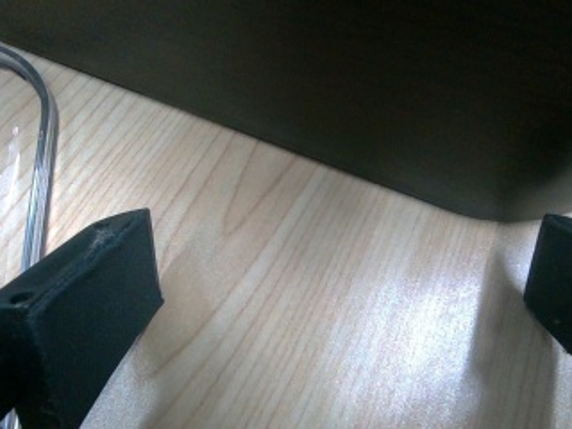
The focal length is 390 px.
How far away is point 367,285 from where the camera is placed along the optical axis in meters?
0.096

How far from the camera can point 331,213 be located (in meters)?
0.104

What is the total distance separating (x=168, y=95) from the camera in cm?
11.6

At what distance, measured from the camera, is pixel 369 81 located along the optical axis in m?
0.077

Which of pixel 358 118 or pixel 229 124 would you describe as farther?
pixel 229 124

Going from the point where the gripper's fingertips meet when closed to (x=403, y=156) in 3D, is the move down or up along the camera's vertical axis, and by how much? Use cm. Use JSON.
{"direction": "up", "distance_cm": 2.1}

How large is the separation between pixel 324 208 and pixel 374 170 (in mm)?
17

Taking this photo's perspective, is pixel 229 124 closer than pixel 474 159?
No

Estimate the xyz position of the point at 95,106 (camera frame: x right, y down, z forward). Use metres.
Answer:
(-0.059, -0.034, 0.123)

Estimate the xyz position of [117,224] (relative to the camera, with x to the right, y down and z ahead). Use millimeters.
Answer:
(-33, 2, 77)

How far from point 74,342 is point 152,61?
7.4 cm

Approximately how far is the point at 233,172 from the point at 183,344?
0.047 m

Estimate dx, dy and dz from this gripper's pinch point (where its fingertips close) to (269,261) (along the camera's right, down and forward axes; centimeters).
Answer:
(-2.0, 0.4, -1.4)

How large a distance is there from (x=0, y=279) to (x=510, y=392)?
0.409 ft

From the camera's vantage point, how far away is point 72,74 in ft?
0.424

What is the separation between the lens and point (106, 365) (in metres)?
0.070

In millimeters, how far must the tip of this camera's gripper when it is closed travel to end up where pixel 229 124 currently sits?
47

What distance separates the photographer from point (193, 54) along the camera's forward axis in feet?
0.309

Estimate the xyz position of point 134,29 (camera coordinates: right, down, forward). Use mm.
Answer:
(-37, -45, 96)

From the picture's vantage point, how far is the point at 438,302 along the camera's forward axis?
0.093m

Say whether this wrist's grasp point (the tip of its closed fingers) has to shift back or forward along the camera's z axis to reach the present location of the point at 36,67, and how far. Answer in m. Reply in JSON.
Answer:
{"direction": "forward", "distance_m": 0.018}

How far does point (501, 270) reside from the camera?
96 mm

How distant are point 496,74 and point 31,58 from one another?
0.141 metres

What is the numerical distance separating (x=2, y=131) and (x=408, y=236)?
123 millimetres

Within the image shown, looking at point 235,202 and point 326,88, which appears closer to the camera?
point 326,88
